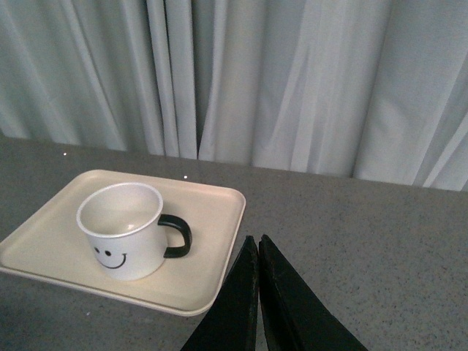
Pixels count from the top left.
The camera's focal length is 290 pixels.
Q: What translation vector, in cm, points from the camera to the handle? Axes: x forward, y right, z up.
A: (32.8, -7.1, -4.7)
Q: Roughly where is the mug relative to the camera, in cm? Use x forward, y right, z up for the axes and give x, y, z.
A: (38.0, -14.6, -5.7)
